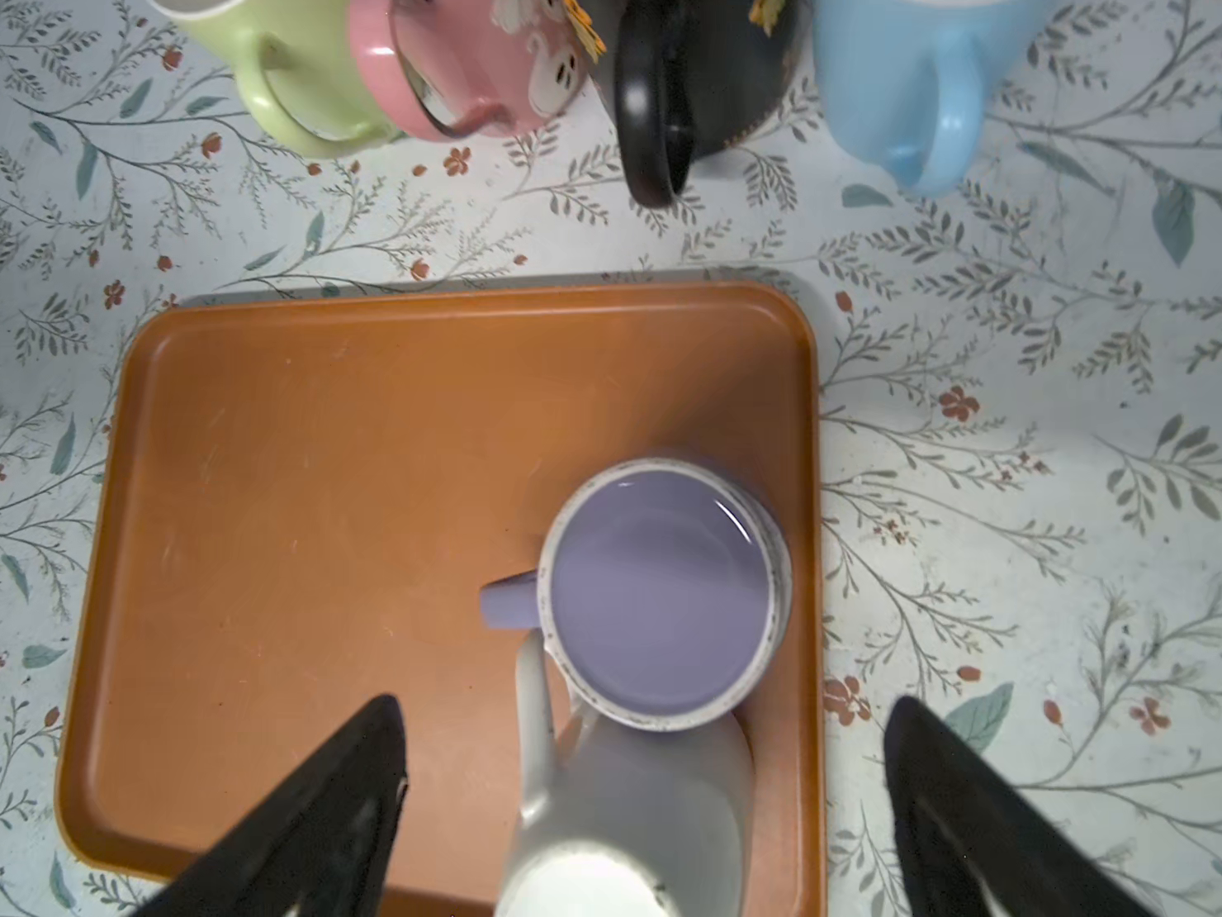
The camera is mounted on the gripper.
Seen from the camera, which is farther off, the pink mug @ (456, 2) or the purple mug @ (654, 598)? The pink mug is more distant.
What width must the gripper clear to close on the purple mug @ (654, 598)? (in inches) I'd say 2.9 inches.
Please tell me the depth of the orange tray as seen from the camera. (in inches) The camera is 11.4 inches from the orange tray.
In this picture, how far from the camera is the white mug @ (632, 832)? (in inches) About 5.8 inches.
